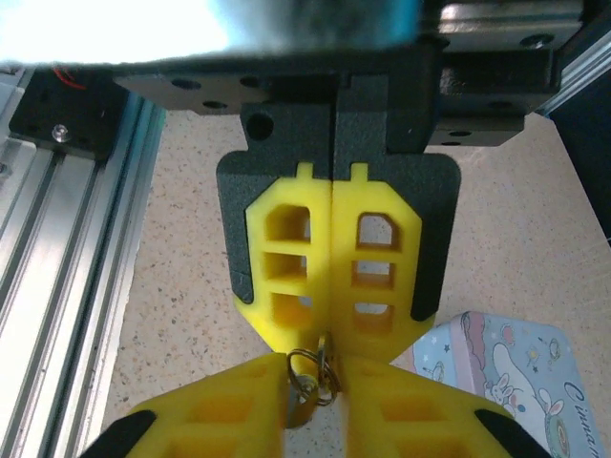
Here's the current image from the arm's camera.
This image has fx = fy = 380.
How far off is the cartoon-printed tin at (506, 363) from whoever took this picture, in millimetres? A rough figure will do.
296 mm
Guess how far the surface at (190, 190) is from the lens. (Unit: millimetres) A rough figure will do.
331 mm
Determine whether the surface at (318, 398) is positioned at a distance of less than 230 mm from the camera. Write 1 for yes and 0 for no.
1
